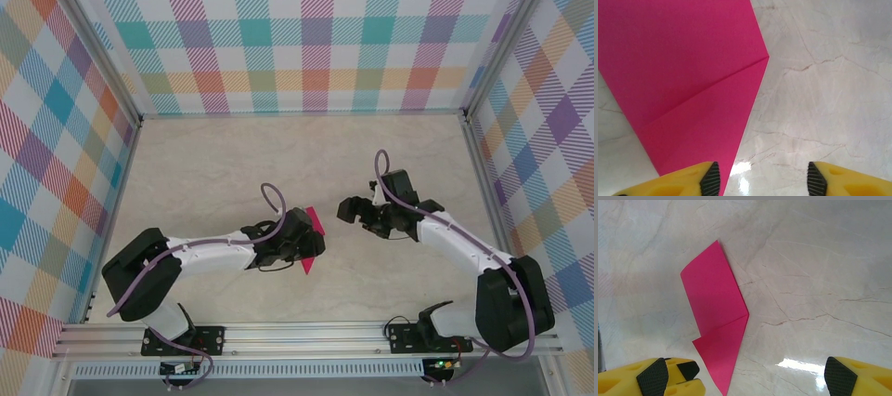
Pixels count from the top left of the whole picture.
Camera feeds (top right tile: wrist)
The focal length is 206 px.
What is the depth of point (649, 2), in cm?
10.9
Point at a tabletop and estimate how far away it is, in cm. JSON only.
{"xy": [848, 73], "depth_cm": 19.6}
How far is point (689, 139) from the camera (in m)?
0.123
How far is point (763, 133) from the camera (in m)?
0.151
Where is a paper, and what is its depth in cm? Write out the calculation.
Pixel: (687, 62)
Opposite edges: (612, 94), (756, 94)
Span in pixels = 756 - 612 = 144 px
Real span ~ 8.3 cm
Distance = focal length * real span / span in pixels = 206 * 8.3 / 144 = 11.9 cm
